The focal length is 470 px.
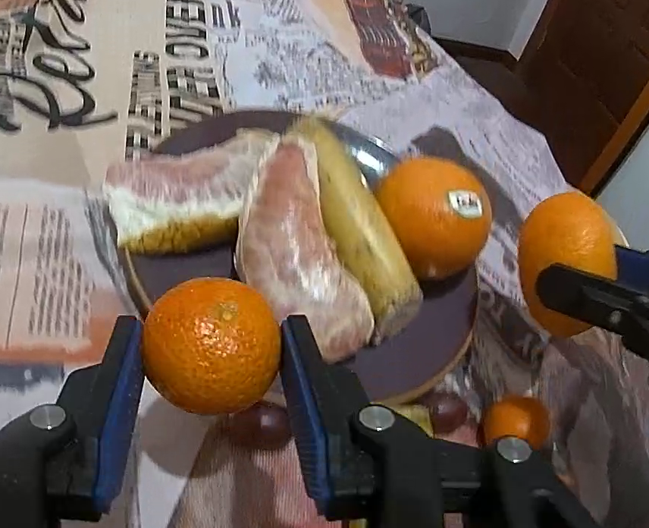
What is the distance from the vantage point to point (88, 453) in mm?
68

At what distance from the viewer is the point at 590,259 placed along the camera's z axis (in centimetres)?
17.4

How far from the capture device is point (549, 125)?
2037 millimetres

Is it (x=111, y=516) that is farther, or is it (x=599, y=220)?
(x=599, y=220)

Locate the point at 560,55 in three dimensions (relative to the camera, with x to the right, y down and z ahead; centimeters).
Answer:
(119.7, -92.9, 188.4)

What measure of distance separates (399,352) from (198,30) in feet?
1.17

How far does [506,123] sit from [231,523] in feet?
1.38

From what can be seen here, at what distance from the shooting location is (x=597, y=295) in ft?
0.51

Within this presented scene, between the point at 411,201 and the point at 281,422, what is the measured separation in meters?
0.12

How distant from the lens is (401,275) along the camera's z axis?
0.684ft

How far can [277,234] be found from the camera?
7.89 inches

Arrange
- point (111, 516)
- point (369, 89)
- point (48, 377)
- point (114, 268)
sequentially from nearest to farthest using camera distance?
point (111, 516) → point (48, 377) → point (114, 268) → point (369, 89)

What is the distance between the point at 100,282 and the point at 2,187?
2.93 inches

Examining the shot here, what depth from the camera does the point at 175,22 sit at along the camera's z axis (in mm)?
395

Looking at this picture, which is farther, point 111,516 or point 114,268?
point 114,268

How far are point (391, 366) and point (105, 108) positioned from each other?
0.24 metres

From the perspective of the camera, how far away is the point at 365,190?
22.4 cm

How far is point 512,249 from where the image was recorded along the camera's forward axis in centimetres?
30.3

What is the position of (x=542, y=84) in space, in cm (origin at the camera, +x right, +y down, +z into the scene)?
(113.4, -83.0, 203.1)

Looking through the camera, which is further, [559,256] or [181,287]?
[559,256]

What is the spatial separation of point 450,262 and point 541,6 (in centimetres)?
232.0

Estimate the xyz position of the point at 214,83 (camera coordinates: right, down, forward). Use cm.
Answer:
(-8.6, -14.8, 35.3)

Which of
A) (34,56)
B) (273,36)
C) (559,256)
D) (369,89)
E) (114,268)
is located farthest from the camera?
(273,36)
